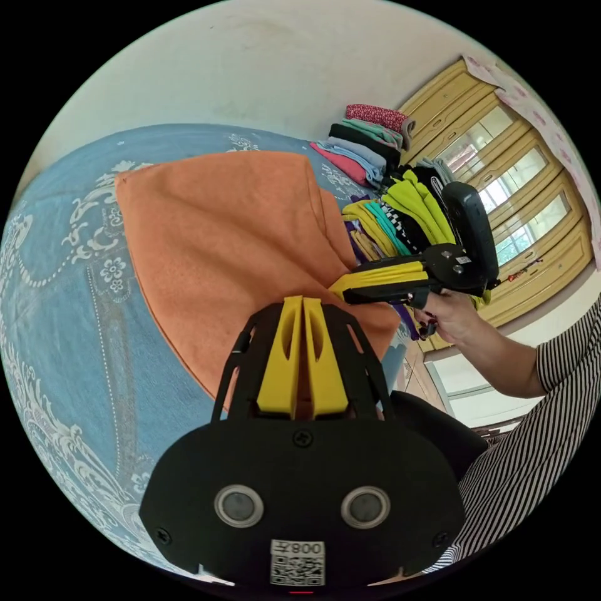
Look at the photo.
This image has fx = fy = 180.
Which of point (374, 165) or point (296, 447) is the shorter distance from the camera?
(a) point (374, 165)
(b) point (296, 447)
Answer: b
Is the camera closer to point (163, 363) than to point (417, 223)?
(a) No
(b) Yes
Answer: b
Could you tell me how far apart point (154, 382) and point (417, 223) really are?
(a) 0.067m
(b) 0.142m
(c) 0.631m
(d) 0.299m
Answer: c
What's the additional depth of point (432, 174) compared with point (154, 382)?
(a) 0.158m
(b) 0.259m
(c) 0.427m
Answer: c
Estimate how far point (355, 186) lies from point (432, 174) in the physical scene.
(a) 0.233m
(b) 0.443m
(c) 0.844m
(d) 1.608m
Answer: b
How far does the camera sit from point (355, 186)?
(a) 1.711m
(b) 0.862m
(c) 0.435m
(d) 0.219m
Answer: b
Length of the straight line joining point (374, 165) and point (296, 447)?
(a) 2.367m
(b) 0.336m
(c) 1.235m
(d) 0.644m
Answer: c
